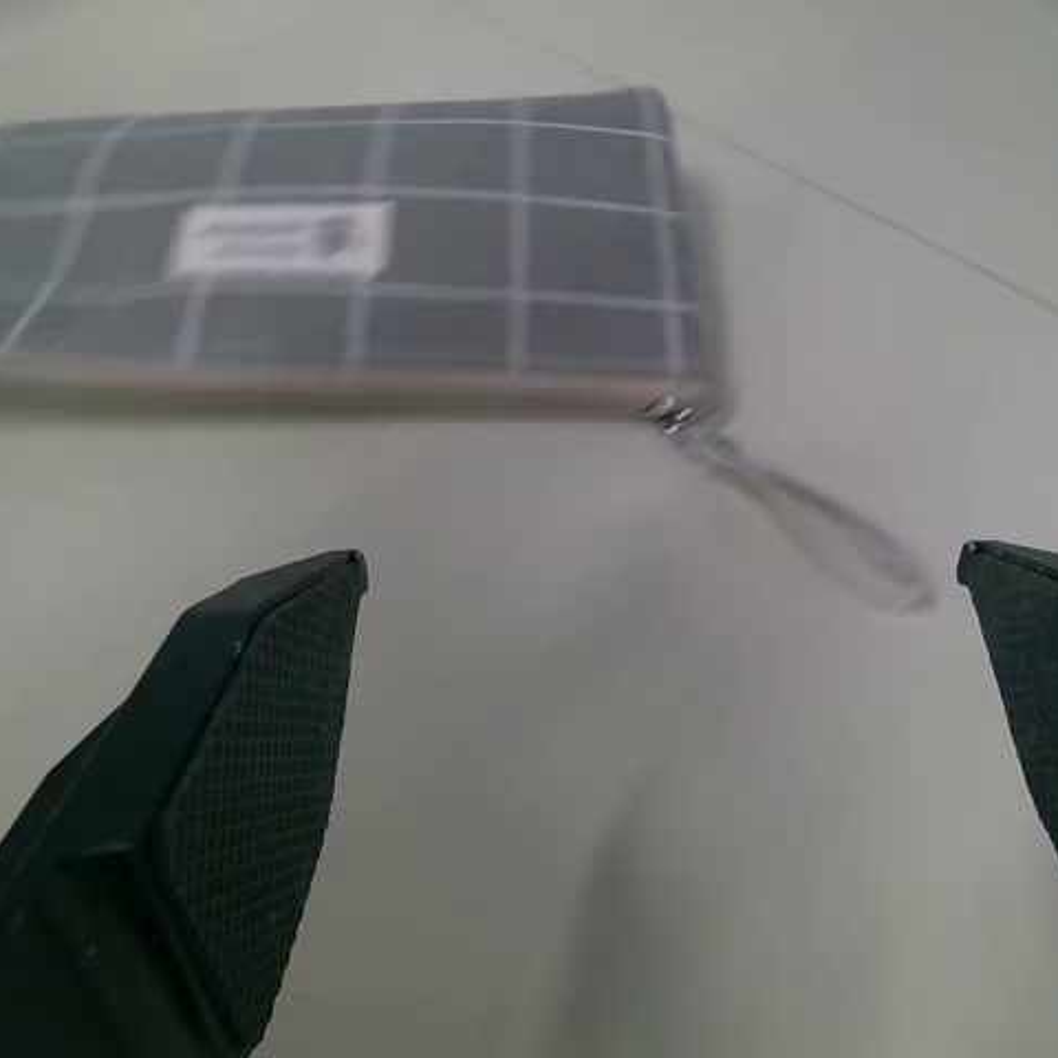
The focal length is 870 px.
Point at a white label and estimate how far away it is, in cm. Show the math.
Location: (223, 241)
Edge pixels: (175, 241), (389, 241)
Apparent size = 389 - 175 = 214 px
Real size: about 5.6 cm
Distance from the camera = focal length * real size / apparent size = 870 * 5.6 / 214 = 22.8 cm
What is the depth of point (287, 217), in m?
0.234
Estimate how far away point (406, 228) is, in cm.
23.4
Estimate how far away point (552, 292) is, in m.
0.225
